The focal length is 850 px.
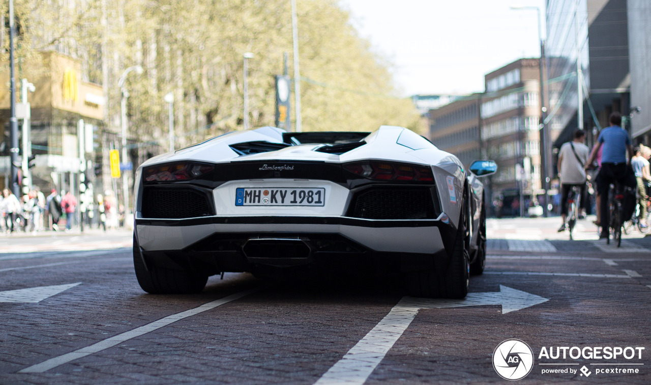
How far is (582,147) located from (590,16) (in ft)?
92.5

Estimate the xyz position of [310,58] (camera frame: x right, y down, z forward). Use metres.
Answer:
(-0.76, -6.74, 43.12)

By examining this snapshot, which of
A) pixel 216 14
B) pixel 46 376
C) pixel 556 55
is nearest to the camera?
pixel 46 376

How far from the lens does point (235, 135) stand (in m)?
6.00

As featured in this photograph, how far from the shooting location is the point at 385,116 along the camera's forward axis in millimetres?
57625

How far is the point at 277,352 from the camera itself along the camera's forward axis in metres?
3.82

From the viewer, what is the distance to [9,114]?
36.5 m

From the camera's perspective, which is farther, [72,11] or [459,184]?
[72,11]

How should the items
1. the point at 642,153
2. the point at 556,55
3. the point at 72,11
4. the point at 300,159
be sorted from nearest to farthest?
the point at 300,159
the point at 642,153
the point at 72,11
the point at 556,55

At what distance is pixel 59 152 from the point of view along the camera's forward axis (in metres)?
38.7

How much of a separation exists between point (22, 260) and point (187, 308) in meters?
5.68

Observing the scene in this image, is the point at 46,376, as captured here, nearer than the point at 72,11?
Yes

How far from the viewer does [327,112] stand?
41281 millimetres

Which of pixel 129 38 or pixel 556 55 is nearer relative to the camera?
pixel 129 38

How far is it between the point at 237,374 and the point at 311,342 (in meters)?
0.75

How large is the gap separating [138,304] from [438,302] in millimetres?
1953

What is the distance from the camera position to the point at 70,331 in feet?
14.8

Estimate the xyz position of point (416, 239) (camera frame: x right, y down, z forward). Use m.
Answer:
(0.55, 0.28, 5.16)

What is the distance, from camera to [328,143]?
6.47 metres

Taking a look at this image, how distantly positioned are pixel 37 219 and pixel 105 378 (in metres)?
28.9

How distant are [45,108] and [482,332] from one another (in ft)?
110

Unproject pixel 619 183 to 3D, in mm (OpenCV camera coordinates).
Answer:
(4053, -123, 11766)

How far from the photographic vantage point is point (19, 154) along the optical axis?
30422 millimetres
